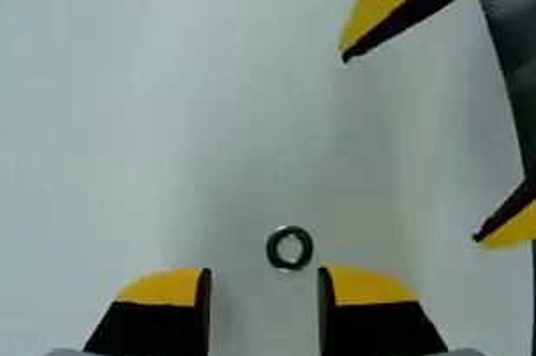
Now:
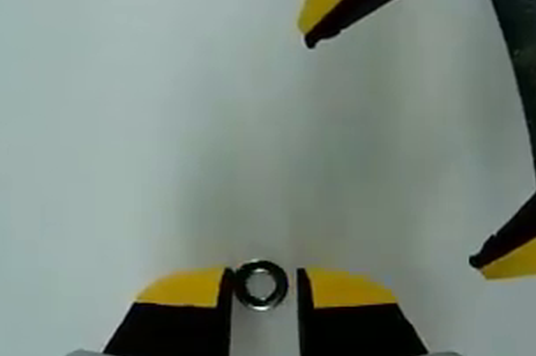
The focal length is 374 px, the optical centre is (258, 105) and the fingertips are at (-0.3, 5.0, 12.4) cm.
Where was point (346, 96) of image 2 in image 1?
[362, 100]
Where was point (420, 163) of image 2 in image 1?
[422, 157]
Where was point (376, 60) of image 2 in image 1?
[389, 72]
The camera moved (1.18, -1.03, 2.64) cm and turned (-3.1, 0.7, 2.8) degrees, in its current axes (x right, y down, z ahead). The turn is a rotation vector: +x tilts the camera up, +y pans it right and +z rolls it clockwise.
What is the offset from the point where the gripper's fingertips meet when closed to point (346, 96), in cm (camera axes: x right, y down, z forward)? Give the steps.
In image 1: (362, 100)
Lens distortion: small
Without the rotation = (362, 100) rotated by (3.1, -0.7, -2.8) degrees = (356, 75)
Parallax in y = 75 - 96 = -21 px
Pixels from centre = 75 - 105 = -30 px
Depth = (focal length * move down - pixels from centre * move ahead) / parallax = (374 * (-1.03) - (-30) * 2.64) / (-21) = (-385.22 - (-79.2)) / (-21) = -306.02 / (-21) = 14.6 cm
Right of the camera = (x - centre x) * depth / focal length = (346 - 258) * 14.6 / 374 = 3.4 cm
Down from the camera = (y - centre y) * depth / focal length = (96 - 105) * 14.6 / 374 = -0.4 cm
From the fingertips = (right, down, depth) - fingertips = (3.4, -0.4, 14.6) - (-0.3, 5.0, 12.4) = (3.7, -5.4, 2.2) cm
Would the fingertips close on that exact spot? no
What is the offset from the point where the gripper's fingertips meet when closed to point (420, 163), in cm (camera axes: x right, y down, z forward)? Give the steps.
In image 1: (422, 157)
Lens distortion: significant, but it mostly cancels in the depth
Without the rotation = (422, 157) rotated by (3.1, -0.7, -2.8) degrees = (418, 128)
Parallax in y = 128 - 163 = -35 px
Pixels from centre = 128 - 105 = 23 px
Depth = (focal length * move down - pixels from centre * move ahead) / parallax = (374 * (-1.03) - 23 * 2.64) / (-35) = (-385.22 - 60.72) / (-35) = -445.94 / (-35) = 12.7 cm
Right of the camera: about 6.0 cm
Down from the camera: about 2.1 cm
From the fingertips = (right, down, depth) - fingertips = (6.0, 2.1, 12.7) - (-0.3, 5.0, 12.4) = (6.3, -2.9, 0.3) cm
Would the fingertips close on that exact spot? no
